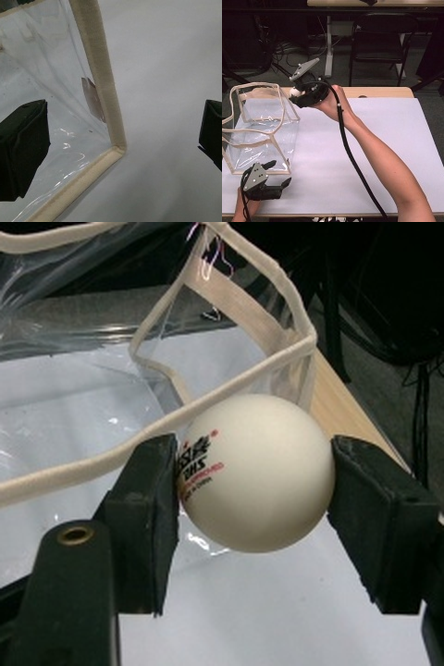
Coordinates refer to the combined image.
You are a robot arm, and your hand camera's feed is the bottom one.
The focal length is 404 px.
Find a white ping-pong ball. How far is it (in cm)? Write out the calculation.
Location: (256, 472)
Opposite edges: (178, 473), (333, 473)
Size in the image = 333 - 178 = 155 px
Real size ~ 3.4 cm
Depth = focal length * real size / size in the image = 404 * 3.4 / 155 = 8.9 cm
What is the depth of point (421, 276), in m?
1.33
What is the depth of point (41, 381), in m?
0.41
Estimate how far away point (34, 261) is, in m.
0.26
